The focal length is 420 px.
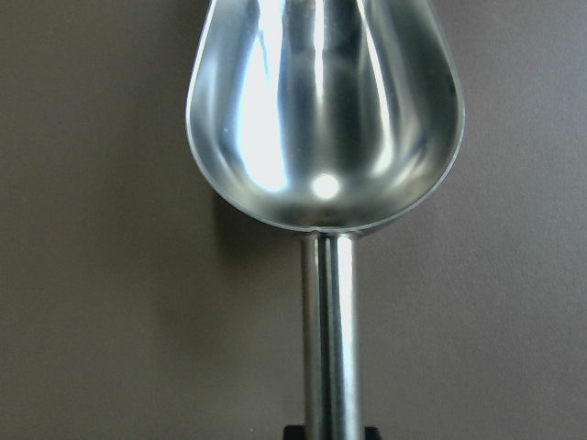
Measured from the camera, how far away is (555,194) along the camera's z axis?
0.603ft

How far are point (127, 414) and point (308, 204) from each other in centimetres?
12.1

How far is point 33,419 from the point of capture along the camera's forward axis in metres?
0.18

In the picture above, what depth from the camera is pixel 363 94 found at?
0.527 ft

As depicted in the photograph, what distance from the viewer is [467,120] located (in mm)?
188

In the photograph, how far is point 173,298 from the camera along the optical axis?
0.18m

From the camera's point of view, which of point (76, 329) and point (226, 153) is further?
point (76, 329)

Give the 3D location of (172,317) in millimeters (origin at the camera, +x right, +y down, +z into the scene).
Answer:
(-53, 43, 184)

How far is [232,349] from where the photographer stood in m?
0.18

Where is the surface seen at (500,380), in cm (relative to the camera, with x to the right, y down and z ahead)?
(8.6, 6.8, 17.7)

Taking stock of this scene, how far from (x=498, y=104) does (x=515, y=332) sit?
0.327 ft

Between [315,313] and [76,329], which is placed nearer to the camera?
[315,313]

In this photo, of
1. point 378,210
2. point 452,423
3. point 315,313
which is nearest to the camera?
point 315,313

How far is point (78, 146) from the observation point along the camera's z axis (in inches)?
7.60

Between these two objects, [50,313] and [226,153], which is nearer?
[226,153]

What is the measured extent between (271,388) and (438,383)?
7.1cm

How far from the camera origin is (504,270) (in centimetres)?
18.1

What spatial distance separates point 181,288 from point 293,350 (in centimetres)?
5.6

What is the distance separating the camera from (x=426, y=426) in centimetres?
17.6

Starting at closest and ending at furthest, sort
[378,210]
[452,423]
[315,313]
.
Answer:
[315,313] → [378,210] → [452,423]

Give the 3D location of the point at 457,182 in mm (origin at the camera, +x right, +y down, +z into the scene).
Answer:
(71, -16, 186)

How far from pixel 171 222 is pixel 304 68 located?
0.287 feet

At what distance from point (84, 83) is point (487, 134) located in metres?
0.18
